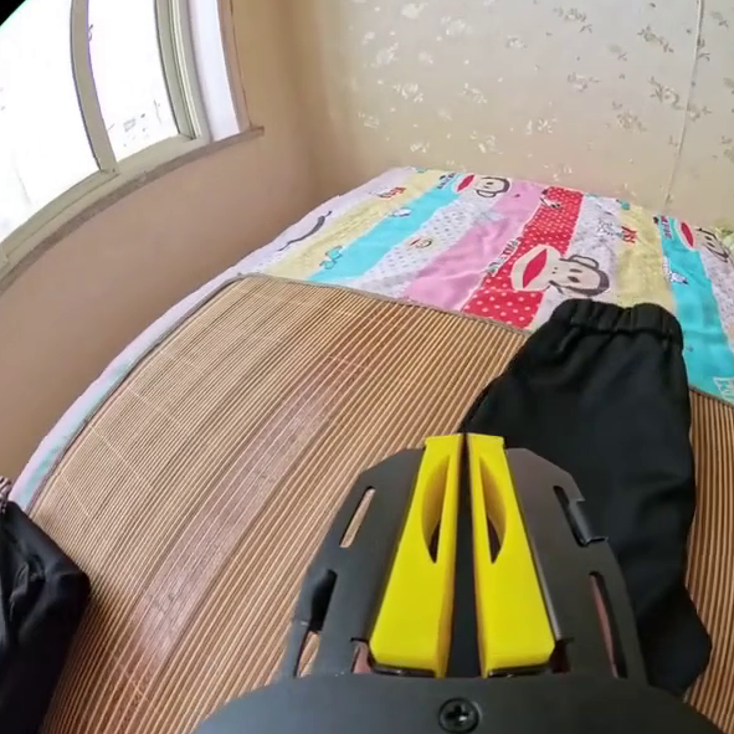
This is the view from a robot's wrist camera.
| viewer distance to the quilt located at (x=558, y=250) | 61.4 cm |
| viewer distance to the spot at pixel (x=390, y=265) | 63.9 cm |
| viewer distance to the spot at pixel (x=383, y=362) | 43.7 cm |
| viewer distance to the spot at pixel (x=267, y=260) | 76.1 cm |
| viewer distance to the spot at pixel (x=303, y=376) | 44.6 cm |
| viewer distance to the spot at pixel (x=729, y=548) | 16.9 cm |
